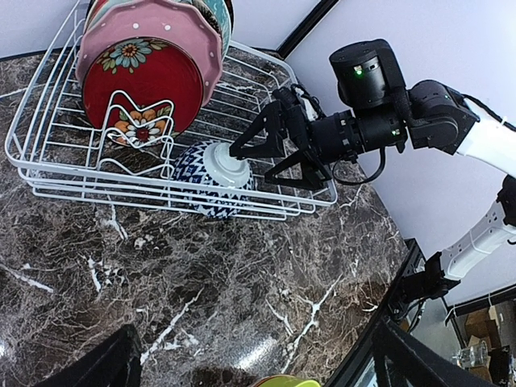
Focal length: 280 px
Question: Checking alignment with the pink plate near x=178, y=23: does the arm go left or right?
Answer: left

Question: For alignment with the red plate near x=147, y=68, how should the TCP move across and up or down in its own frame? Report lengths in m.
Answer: In the gripper's own frame, pointing the fingers straight at the red plate near x=147, y=68 calls for a shift of 0.130 metres to the left and 0.107 metres up.

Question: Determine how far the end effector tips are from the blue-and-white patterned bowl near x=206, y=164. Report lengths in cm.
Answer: Close to 26.4 centimetres.

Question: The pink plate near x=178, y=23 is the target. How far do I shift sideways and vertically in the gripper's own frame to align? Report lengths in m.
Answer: It's 0.095 metres to the left and 0.163 metres up in the gripper's frame.

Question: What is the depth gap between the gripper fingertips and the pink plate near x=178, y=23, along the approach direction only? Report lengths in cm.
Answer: Around 29.1 centimetres forward.

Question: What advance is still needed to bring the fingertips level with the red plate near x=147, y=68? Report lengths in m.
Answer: Roughly 0.273 metres ahead of the tips.

